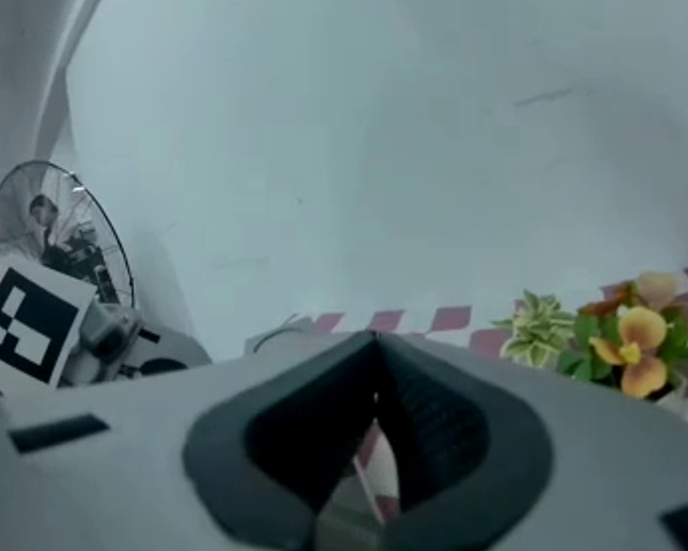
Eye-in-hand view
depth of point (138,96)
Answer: 77.9 cm
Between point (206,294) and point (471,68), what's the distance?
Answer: 92.3 cm
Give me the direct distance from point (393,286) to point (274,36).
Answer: 52.9 cm
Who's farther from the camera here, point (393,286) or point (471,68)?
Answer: point (393,286)
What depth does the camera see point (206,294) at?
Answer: 93.6 cm
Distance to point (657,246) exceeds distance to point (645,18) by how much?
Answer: 12.9 cm
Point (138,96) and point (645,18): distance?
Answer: 124.6 cm
